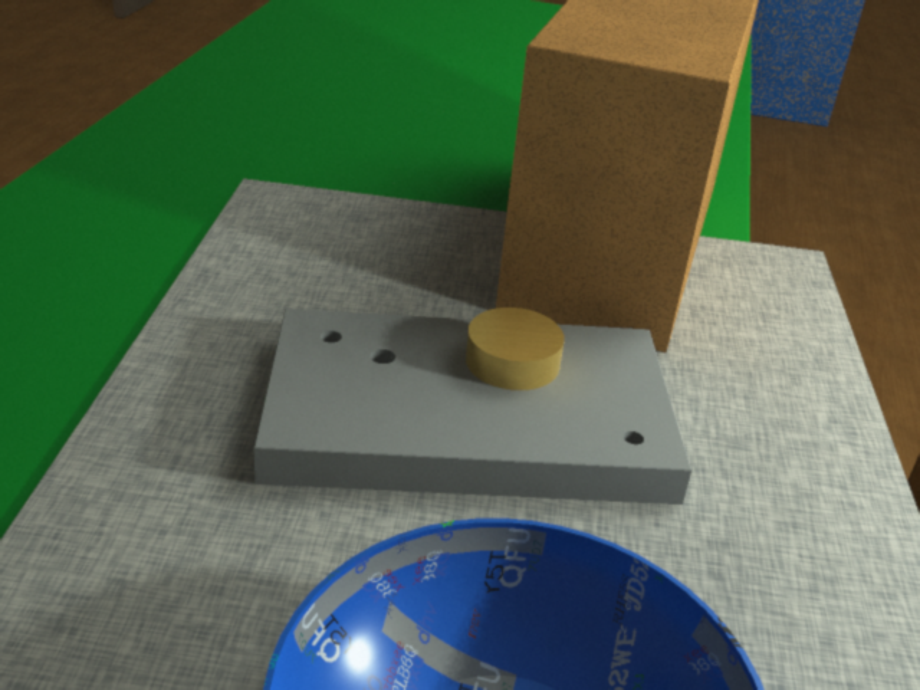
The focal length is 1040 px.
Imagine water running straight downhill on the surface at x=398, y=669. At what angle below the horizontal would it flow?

about 38 degrees

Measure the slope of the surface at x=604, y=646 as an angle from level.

about 42 degrees

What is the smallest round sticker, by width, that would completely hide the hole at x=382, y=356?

about 0.5 inches

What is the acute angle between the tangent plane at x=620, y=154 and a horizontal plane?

about 90 degrees

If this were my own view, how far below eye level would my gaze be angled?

about 34 degrees

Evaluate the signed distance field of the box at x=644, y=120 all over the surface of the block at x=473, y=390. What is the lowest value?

about 0.6 inches

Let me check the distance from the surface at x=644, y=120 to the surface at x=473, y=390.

about 6.8 inches

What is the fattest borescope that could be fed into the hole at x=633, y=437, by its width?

about 0.4 inches

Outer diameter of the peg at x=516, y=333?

about 2.0 inches

